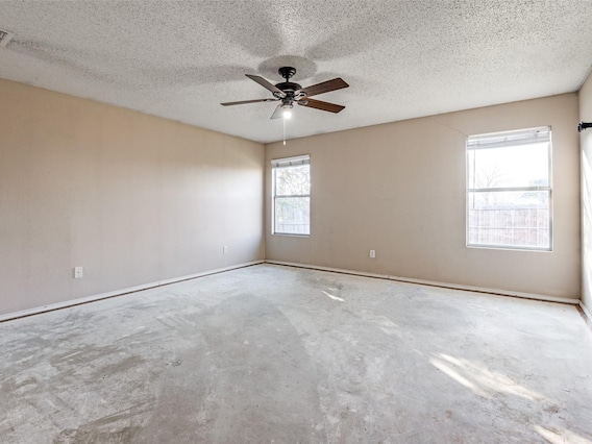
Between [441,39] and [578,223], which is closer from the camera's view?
[441,39]

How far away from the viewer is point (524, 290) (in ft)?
13.2

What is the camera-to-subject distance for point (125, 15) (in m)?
2.13

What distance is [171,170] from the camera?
4.67 meters

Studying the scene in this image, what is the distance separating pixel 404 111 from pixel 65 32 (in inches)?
153

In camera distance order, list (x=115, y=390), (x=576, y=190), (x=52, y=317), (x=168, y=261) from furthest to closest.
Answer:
(x=168, y=261)
(x=576, y=190)
(x=52, y=317)
(x=115, y=390)

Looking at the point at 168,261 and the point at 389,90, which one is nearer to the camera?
the point at 389,90

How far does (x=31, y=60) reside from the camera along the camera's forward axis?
2725 mm

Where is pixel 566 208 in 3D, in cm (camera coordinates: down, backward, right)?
(-16, -379, 321)

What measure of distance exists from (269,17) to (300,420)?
8.53 ft

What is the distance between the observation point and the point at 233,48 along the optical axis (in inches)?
102

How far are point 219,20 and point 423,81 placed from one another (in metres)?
2.25

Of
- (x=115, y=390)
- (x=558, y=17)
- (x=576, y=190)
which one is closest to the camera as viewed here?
(x=115, y=390)

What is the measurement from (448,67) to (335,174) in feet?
8.74

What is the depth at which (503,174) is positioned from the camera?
418 cm

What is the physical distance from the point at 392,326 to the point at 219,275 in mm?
3060

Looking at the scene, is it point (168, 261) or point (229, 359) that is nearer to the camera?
point (229, 359)

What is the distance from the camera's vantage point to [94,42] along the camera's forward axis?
2.46 meters

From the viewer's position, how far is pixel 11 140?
310 centimetres

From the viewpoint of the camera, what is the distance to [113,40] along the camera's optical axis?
2442 millimetres

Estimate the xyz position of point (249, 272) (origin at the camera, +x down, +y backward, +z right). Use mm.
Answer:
(886, -5361, -822)

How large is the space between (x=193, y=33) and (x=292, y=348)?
2.62m

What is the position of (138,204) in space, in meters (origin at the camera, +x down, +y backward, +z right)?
(-0.24, -4.26, -2.24)
